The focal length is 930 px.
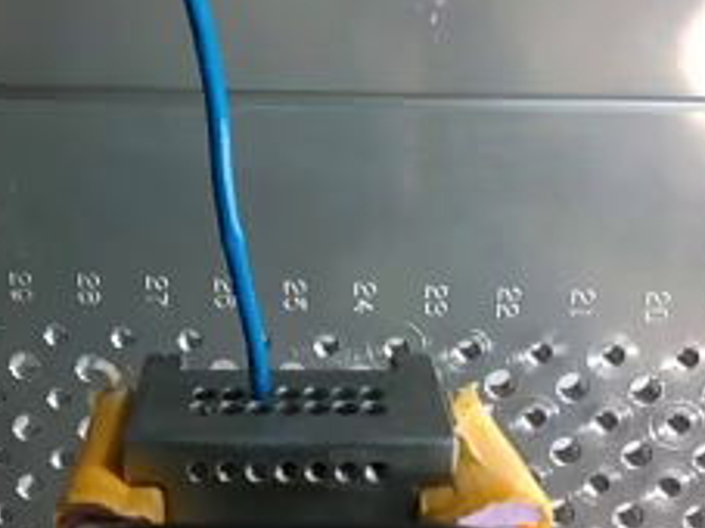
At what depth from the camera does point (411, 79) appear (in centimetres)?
25.1

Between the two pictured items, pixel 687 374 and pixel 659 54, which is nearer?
pixel 659 54

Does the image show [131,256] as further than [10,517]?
No

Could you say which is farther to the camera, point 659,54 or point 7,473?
point 7,473

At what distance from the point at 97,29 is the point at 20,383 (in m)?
0.106

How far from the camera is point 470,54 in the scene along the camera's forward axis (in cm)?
24.9

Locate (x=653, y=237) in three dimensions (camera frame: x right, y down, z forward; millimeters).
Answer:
(81, -7, 262)

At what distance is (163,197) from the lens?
0.846 ft

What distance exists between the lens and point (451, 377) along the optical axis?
0.894ft

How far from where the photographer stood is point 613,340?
0.884 ft

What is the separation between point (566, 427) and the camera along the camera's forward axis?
10.86 inches

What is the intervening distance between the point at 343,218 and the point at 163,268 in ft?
0.175

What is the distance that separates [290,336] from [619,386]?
0.095 meters

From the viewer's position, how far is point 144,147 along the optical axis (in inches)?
10.02

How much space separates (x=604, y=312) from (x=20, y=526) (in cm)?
18.7

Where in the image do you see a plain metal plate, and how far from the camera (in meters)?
[541, 187], 0.258 meters

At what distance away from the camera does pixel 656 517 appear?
0.930ft

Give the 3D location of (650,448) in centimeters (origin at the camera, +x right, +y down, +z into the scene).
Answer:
(8.6, 5.4, 27.8)
